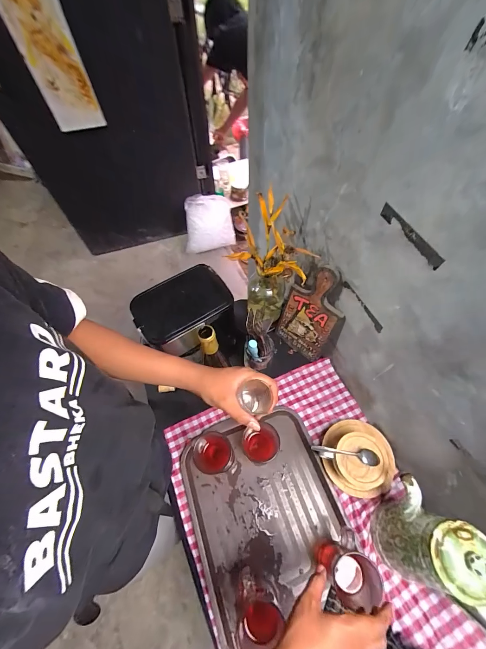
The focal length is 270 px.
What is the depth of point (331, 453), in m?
0.541
